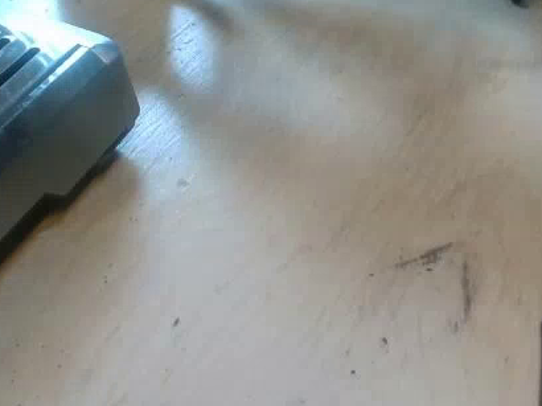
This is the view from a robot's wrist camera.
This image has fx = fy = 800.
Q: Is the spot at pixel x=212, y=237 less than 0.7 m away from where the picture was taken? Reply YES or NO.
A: YES.
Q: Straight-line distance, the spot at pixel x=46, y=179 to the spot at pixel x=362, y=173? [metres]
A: 0.157 m.
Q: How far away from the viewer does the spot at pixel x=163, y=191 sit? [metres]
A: 0.378 m.
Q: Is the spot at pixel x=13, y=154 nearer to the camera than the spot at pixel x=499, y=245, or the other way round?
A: The spot at pixel x=13, y=154.
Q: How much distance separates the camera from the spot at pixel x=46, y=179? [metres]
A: 0.333 m.
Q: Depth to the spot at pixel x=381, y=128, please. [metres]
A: 0.432 m.
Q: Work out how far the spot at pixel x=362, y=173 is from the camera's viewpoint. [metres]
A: 0.403 m.
